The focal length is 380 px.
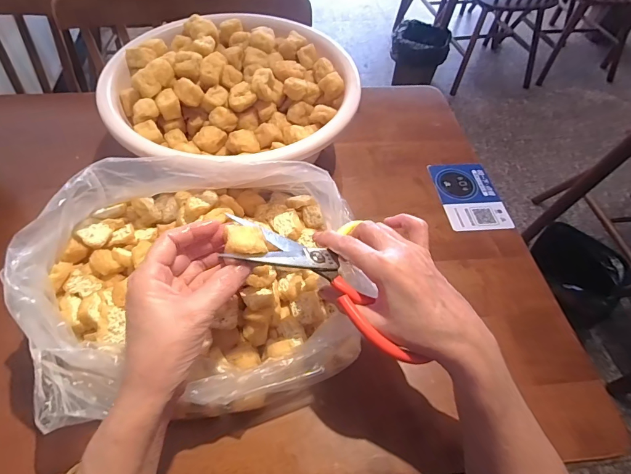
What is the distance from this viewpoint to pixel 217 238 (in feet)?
1.043

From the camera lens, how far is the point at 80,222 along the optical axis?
37.3 cm

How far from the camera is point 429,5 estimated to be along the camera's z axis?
2408 millimetres

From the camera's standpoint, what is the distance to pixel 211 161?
0.380 m

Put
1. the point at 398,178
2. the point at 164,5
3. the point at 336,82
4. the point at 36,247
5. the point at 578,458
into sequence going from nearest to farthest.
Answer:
1. the point at 36,247
2. the point at 578,458
3. the point at 336,82
4. the point at 398,178
5. the point at 164,5

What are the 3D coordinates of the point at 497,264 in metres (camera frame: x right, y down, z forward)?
(0.232, 0.032, 0.509)

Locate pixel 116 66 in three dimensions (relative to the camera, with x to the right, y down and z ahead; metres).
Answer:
(-0.274, -0.235, 0.484)

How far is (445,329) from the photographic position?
0.297m

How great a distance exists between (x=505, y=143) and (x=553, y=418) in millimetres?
1807

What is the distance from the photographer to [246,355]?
0.370m

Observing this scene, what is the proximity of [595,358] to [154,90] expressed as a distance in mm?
1505

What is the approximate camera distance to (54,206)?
12.54 inches

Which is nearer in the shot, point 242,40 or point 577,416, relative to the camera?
point 577,416

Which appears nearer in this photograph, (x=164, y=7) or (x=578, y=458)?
(x=578, y=458)

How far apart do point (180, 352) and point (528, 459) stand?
0.898 feet

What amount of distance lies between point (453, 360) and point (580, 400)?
0.214 meters

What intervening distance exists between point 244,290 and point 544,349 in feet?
1.108

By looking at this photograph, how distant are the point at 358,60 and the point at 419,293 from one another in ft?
7.659

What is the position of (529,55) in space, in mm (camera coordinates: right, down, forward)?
(1237, -1065, 2198)

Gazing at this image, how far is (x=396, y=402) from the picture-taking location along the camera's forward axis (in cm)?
40.9

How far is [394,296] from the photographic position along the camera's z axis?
1.006 ft

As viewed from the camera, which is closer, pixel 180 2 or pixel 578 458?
pixel 578 458

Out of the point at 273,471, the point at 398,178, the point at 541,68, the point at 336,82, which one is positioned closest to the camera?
the point at 273,471
